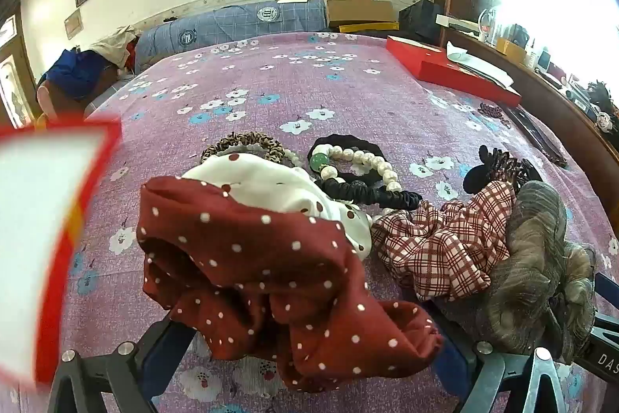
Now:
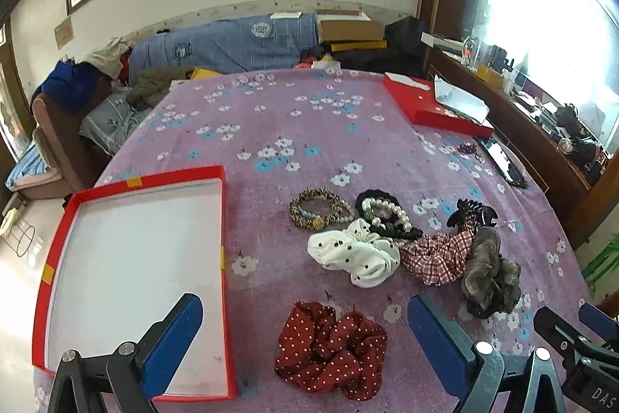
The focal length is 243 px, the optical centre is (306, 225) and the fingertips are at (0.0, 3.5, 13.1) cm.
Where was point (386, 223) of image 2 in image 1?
[351, 180]
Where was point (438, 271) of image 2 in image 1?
[447, 265]
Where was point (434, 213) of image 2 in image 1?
[445, 176]
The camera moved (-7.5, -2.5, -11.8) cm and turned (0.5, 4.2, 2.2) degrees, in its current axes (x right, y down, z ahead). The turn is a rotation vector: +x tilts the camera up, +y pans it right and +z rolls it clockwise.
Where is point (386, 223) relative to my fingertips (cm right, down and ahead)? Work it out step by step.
Match in image 1: (351, 180)
Lens distortion: small
Corrected for the turn = (351, 180) rotated by (-0.5, -4.2, -2.2) degrees = (331, 181)
Disparity in x = 331 - 386 = -55 px
Pixels from centre = 331 - 306 = 25 px
Depth = (focal length * move right - pixels from centre * move ahead) / disparity = (243 * (-7.5) - 25 * (-11.8)) / (-55) = (-1822.5 - (-295)) / (-55) = -1527.5 / (-55) = 27.8 cm
Right of the camera: about 9.5 cm
Down from the camera: about -0.2 cm
Offset = (right, down, depth) - fingertips = (9.5, -0.2, 27.8) - (0.0, 3.5, 13.1) = (9.5, -3.7, 14.7) cm
Would the fingertips close on that exact spot? no
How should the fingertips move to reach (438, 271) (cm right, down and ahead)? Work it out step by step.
Match in image 1: (447, 265)
Lens distortion: too large to triangulate
Depth by eye: about 20.4 cm
Right of the camera: about 12.6 cm
Down from the camera: about 4.4 cm
Offset = (right, down, depth) - fingertips = (12.6, 4.4, 20.4) - (0.0, 3.5, 13.1) = (12.6, 0.9, 7.3) cm
Would the fingertips close on that exact spot? no
